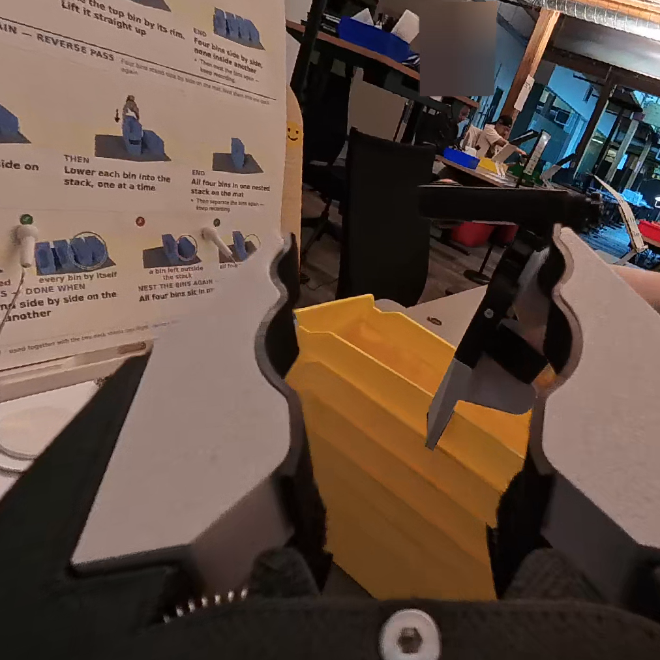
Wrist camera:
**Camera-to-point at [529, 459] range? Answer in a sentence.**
The camera is separated from the point at [529, 459] by 7.2 cm.

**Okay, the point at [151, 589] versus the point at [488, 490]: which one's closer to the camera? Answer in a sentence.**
In the depth comparison of the point at [151, 589] and the point at [488, 490], the closer one is the point at [151, 589].

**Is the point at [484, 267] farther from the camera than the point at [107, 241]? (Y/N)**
Y

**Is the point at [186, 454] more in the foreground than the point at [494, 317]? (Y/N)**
Y

